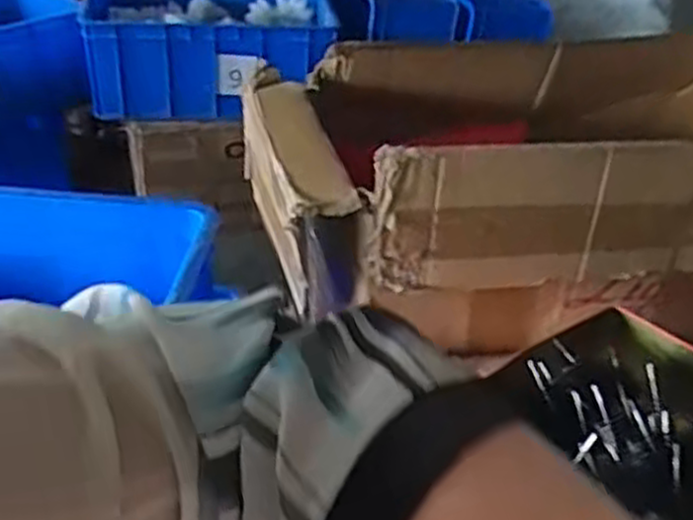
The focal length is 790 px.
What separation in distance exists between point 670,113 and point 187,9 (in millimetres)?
1514

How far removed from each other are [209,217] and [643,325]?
427 mm

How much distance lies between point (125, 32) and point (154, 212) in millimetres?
1242

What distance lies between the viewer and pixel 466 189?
1.957 feet

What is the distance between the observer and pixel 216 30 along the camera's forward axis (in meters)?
1.880

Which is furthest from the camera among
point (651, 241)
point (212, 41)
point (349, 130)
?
point (212, 41)

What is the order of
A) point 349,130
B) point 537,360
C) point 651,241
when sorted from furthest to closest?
point 349,130 → point 651,241 → point 537,360

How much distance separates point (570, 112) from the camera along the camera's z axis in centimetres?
86.3

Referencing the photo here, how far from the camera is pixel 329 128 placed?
2.434 ft

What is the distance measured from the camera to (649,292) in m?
0.701

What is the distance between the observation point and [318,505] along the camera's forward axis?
0.172 meters

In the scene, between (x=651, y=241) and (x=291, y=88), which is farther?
(x=291, y=88)

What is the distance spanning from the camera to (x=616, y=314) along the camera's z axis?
2.172 feet

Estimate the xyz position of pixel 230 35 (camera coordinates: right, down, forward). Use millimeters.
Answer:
(-276, -537, 1906)

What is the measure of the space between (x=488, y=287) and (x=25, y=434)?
50.4 cm

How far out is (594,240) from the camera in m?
0.641

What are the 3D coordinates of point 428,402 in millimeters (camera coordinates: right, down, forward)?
(19, 34, 185)

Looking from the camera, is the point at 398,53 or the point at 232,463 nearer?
the point at 232,463

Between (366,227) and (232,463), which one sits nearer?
(232,463)

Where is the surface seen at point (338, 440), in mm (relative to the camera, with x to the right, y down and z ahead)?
(-2, 41, 177)

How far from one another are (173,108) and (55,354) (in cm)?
199.0

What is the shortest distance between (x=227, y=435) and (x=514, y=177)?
44.1 centimetres

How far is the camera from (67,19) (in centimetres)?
195.7
